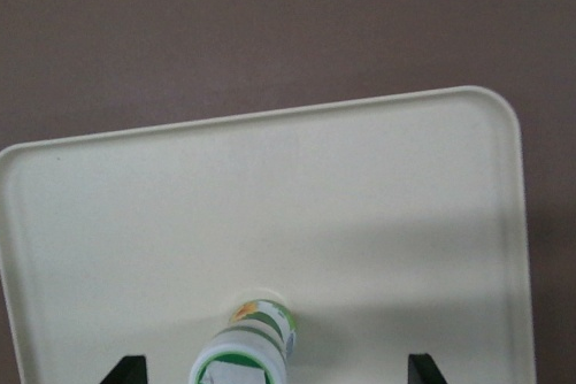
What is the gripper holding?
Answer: Nothing
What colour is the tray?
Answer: The tray is off-white.
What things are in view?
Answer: A tray, a small container and two black gripper tips
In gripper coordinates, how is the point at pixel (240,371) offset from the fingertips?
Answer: Left by 2.8 cm, down by 5.1 cm and forward by 8.5 cm.
